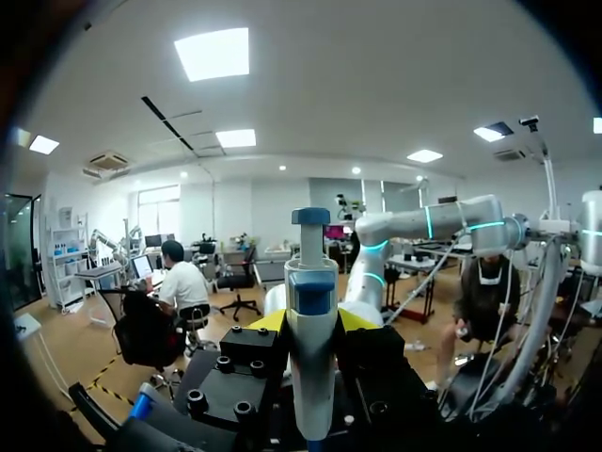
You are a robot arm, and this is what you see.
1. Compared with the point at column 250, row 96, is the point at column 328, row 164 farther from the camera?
yes
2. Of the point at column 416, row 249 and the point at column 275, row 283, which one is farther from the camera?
point at column 416, row 249
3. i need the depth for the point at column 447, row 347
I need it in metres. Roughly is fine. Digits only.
1.0
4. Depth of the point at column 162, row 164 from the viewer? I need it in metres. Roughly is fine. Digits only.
3.0
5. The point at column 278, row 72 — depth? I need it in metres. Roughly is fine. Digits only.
1.4
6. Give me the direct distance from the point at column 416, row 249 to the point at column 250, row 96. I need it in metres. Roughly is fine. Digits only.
3.9
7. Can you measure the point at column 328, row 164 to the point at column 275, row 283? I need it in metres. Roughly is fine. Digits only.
3.2
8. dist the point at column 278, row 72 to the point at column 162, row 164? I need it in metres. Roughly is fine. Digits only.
3.1
